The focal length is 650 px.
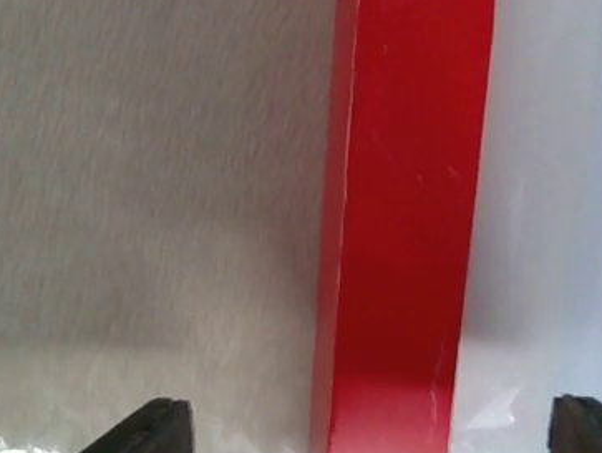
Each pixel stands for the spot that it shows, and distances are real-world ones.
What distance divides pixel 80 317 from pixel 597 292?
0.310 ft

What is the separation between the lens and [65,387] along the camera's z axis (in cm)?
11.4

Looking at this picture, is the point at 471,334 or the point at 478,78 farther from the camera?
the point at 471,334

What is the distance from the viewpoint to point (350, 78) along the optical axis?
8.7 centimetres

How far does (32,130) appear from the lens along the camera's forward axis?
105 mm

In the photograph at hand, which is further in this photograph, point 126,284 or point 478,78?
point 126,284

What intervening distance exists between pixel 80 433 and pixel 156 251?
1.38 inches

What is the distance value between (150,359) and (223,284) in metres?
0.018

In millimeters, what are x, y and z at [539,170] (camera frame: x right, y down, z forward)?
(44, -10, 115)

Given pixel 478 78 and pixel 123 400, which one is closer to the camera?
pixel 478 78

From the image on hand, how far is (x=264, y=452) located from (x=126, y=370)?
0.096 feet

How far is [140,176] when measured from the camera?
108mm

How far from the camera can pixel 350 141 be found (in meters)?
0.088

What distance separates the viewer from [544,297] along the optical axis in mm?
120

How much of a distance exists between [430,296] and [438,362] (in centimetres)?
1.1

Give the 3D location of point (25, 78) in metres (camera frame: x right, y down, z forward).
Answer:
(-0.042, -0.023, 0.103)

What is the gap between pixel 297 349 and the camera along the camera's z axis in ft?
0.385

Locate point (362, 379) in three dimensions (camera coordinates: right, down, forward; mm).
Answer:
(9, 22, 95)

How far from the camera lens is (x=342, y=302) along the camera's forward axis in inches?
3.64

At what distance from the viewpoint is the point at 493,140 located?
112 mm

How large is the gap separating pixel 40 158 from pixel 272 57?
0.131ft
